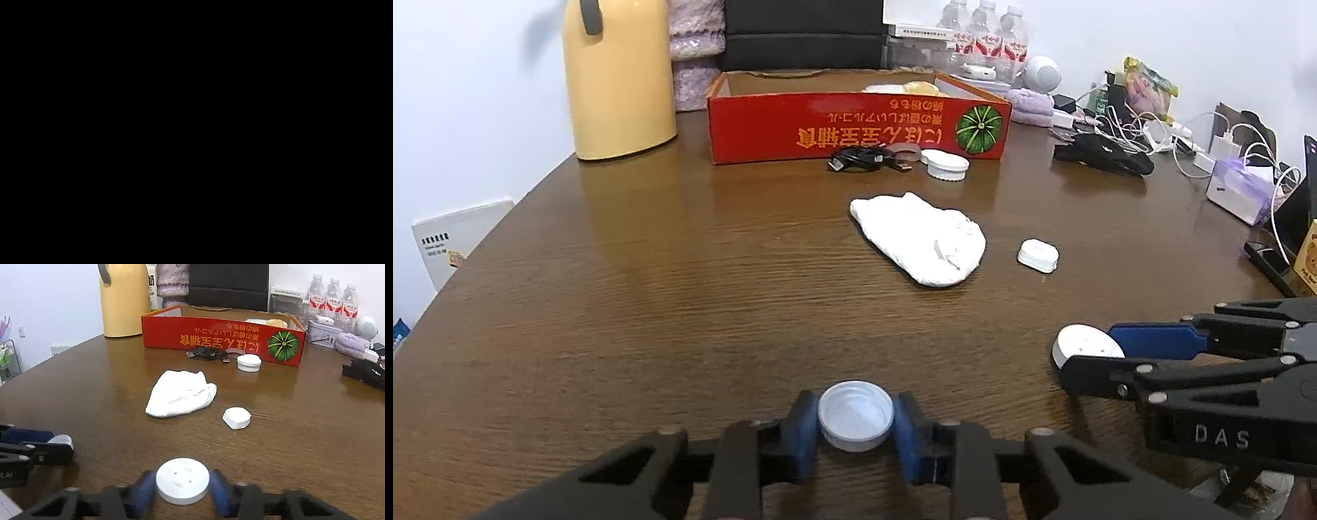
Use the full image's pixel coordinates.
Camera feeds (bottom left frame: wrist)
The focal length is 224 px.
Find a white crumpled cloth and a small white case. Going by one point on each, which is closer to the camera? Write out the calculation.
White crumpled cloth: at (180, 397), depth ≈ 25.4 cm
Small white case: at (237, 418), depth ≈ 22.2 cm
Depths: 22.2 < 25.4
Answer: small white case
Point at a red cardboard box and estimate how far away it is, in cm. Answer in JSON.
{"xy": [222, 339], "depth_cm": 39.2}
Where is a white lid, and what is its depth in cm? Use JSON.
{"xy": [248, 363], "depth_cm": 33.5}
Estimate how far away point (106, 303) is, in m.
0.501
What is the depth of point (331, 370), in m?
0.370
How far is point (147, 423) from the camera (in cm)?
23.5
